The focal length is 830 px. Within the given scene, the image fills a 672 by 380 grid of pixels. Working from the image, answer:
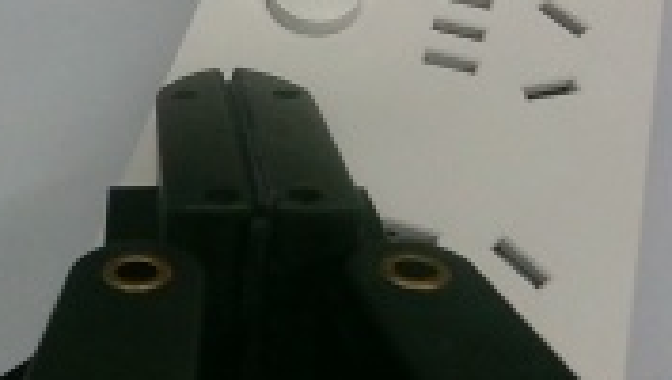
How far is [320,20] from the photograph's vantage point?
0.128 metres

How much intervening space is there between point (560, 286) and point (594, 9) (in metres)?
0.047

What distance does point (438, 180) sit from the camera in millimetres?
119

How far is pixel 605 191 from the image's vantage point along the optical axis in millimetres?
121

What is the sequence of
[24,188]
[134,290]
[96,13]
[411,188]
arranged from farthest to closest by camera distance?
[96,13]
[24,188]
[411,188]
[134,290]

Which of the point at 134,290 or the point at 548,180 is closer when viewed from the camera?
the point at 134,290

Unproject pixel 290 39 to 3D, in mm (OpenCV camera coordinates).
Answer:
(-7, -23, 128)

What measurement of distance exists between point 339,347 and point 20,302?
7.6 cm

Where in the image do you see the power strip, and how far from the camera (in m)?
(510, 17), 0.134 m

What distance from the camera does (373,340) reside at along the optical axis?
0.071 meters

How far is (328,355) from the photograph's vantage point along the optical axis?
0.272 feet

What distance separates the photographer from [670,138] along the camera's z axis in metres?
0.165

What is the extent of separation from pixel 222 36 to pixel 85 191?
4.0 centimetres

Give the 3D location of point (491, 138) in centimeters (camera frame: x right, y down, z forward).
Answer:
(2.1, -0.7, 12.3)

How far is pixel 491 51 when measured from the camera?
131 millimetres

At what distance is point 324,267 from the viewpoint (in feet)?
0.269

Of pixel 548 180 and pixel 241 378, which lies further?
pixel 548 180

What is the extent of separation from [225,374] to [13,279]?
0.218 ft
